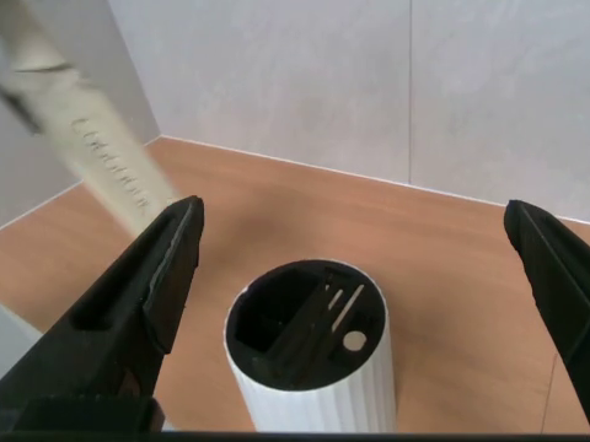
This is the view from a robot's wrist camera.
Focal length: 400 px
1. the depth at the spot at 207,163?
about 107.0 cm
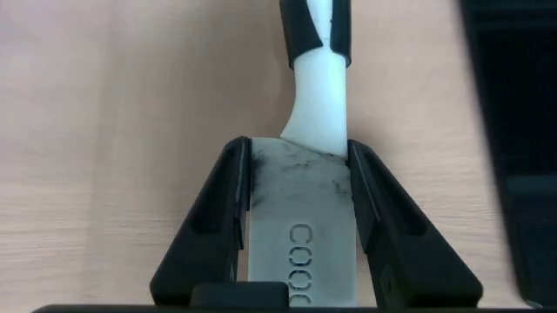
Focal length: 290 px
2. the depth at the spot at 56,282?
about 15.2 cm
